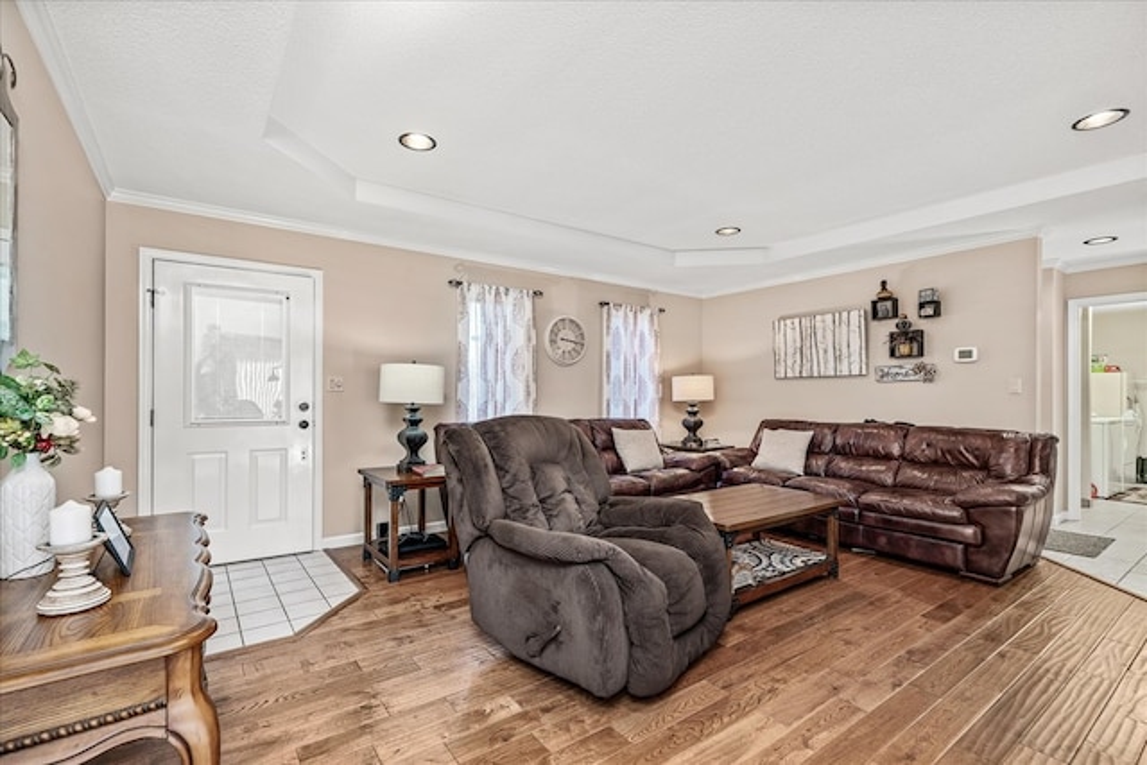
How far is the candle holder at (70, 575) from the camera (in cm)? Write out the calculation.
Edges: (103, 535), (37, 615)
Actual size ≈ 22.7 cm
Apparent size = √((103 - 37)² + (615 - 535)²) = 104 px
Focal length ≈ 560 px
Distance = focal length · actual size / apparent size = 560 · 22.7 / 104 = 122.2 cm
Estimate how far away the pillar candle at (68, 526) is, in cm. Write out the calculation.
Edges: (70, 500), (70, 546)
Actual size ≈ 10.1 cm
Apparent size = 546 - 500 = 46 px
Distance = focal length · actual size / apparent size = 560 · 10.1 / 46 = 123.0 cm
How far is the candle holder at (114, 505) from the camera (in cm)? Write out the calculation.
Edges: (84, 497), (128, 497)
Actual size ≈ 14.6 cm
Apparent size = 128 - 84 = 44 px
Distance = focal length · actual size / apparent size = 560 · 14.6 / 44 = 185.8 cm
